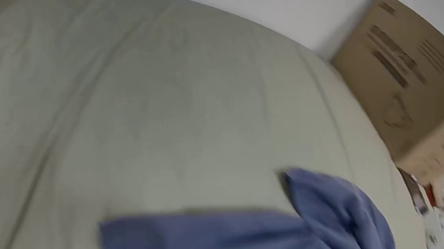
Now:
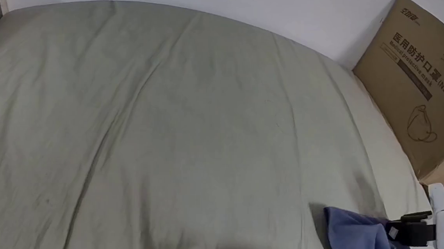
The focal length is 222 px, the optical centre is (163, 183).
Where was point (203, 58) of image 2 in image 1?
[178, 36]
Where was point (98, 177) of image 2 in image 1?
[69, 128]
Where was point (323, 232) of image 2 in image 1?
[290, 195]
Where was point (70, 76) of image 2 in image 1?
[51, 47]
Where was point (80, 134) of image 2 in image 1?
[55, 93]
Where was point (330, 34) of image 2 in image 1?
[309, 26]
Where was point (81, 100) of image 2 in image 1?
[59, 66]
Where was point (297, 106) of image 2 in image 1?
[267, 83]
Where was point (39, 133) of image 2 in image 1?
[17, 94]
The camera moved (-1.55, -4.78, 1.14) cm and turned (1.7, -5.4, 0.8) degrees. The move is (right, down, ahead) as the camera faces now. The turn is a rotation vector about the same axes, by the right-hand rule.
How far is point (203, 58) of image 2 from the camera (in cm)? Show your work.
Match in image 1: (178, 36)
Lens distortion: too large to triangulate
Depth by eye ≈ 40.6 cm
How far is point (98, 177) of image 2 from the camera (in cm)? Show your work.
Match in image 1: (69, 128)
Lens distortion: too large to triangulate
Depth by eye ≈ 23.9 cm
